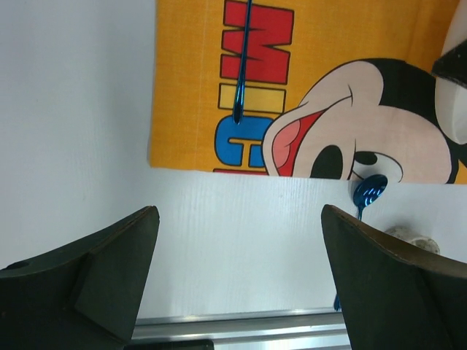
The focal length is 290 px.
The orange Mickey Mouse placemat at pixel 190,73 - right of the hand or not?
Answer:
no
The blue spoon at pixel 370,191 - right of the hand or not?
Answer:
yes
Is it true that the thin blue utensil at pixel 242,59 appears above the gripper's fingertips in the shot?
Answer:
yes
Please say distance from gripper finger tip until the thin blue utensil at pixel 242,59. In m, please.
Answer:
0.205 meters
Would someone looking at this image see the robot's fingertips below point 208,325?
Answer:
no
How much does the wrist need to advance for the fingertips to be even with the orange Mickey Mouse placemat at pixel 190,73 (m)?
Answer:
0.188 meters
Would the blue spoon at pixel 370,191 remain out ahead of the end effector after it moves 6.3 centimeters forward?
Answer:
yes
